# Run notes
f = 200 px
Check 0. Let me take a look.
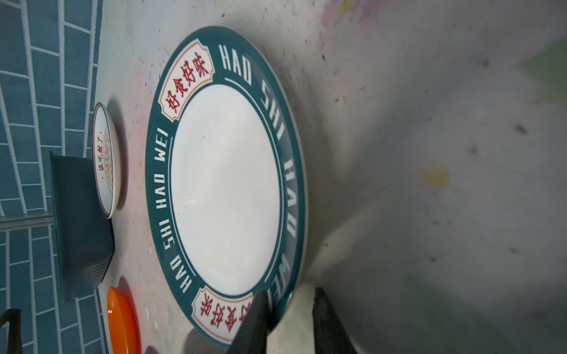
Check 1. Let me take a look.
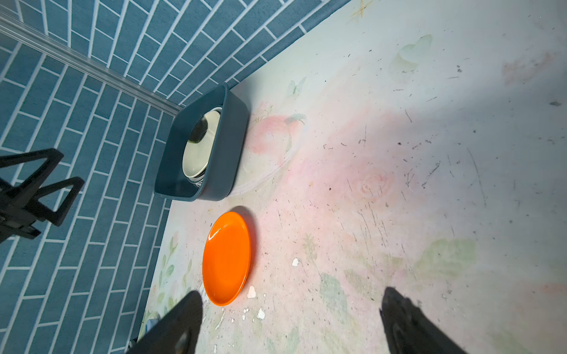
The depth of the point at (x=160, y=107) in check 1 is 72 centimetres.
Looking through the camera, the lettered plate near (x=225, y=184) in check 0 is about 13 centimetres away.
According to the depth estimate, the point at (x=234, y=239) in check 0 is 13 centimetres from the camera.
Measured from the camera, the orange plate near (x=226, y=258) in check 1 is 38 centimetres away.
